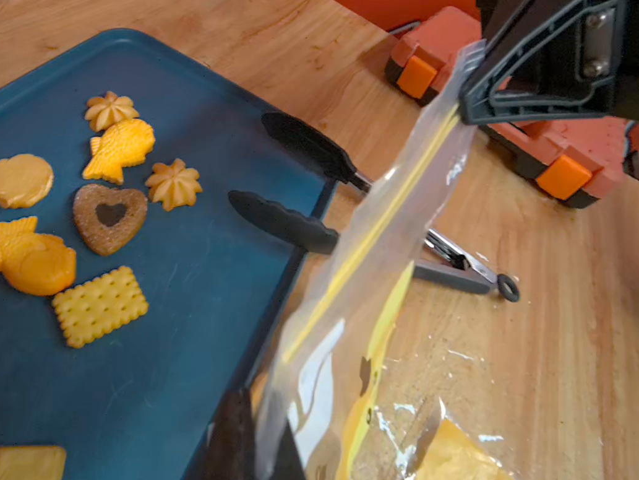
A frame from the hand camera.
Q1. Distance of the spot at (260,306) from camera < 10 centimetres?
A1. No

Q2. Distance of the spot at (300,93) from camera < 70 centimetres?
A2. Yes

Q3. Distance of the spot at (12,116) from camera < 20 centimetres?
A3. No

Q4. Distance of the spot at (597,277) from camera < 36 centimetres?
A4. No

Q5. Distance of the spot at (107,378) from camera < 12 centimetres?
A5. No

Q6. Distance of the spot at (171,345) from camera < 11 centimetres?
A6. No

